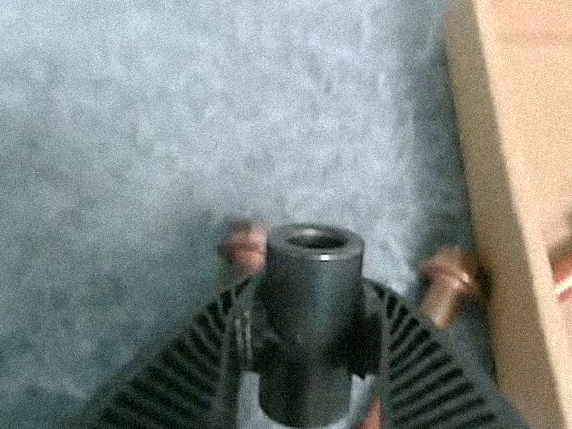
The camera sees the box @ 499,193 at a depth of 15.5 cm.
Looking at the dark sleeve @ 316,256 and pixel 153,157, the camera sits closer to the dark sleeve @ 316,256.
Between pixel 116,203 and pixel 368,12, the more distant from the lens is pixel 368,12.
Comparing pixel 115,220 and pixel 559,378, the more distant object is pixel 115,220.
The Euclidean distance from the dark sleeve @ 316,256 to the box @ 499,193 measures 7.0 cm.
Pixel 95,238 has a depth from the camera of 18.3 cm.
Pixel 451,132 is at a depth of 20.0 cm.
